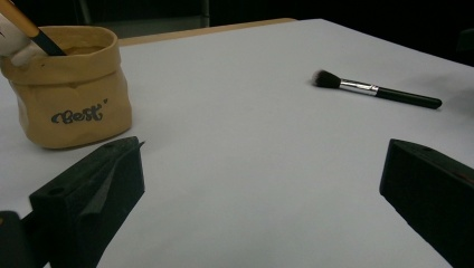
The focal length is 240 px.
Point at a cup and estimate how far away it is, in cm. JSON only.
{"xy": [69, 95], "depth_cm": 17.2}
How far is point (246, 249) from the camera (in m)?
0.146
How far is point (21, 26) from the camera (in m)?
0.131
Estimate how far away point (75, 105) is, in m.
0.177
